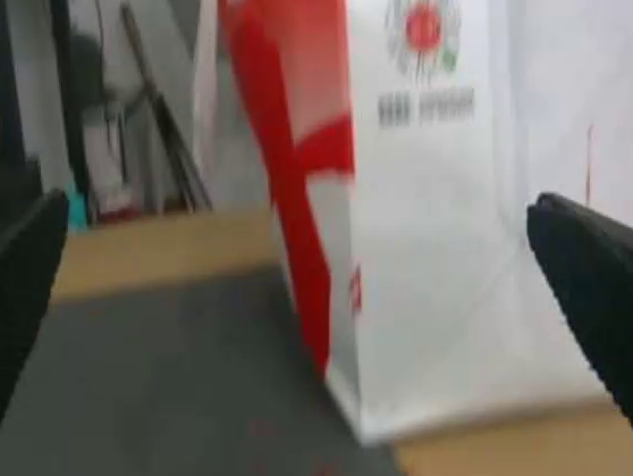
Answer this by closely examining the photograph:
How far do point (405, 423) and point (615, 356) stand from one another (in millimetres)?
263

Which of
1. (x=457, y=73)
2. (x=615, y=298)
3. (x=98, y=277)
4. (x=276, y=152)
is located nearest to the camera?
(x=615, y=298)

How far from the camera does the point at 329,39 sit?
328 mm

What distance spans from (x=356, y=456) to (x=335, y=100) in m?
0.164

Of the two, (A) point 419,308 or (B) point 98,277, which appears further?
(B) point 98,277

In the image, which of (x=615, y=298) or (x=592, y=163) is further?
(x=592, y=163)

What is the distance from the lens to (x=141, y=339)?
501mm

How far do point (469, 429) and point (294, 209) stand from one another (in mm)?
154

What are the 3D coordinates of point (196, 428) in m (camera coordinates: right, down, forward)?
(-0.084, 0.099, 0.382)

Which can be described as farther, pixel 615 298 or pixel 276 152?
pixel 276 152

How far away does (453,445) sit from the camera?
0.357 metres

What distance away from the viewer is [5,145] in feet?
2.945

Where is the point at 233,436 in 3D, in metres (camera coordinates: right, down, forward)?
(-0.057, 0.100, 0.373)

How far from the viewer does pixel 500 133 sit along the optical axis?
1.102 feet

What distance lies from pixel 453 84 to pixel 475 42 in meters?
0.022

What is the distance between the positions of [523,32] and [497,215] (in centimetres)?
8.1

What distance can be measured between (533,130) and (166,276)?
0.434m

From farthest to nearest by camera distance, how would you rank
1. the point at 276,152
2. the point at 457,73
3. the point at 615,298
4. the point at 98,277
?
the point at 98,277
the point at 276,152
the point at 457,73
the point at 615,298

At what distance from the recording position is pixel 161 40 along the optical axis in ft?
9.429

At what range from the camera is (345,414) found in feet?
1.216

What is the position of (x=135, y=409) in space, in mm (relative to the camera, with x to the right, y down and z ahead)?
(-136, 96, 403)

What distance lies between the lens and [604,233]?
0.107 metres

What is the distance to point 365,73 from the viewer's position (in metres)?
0.326
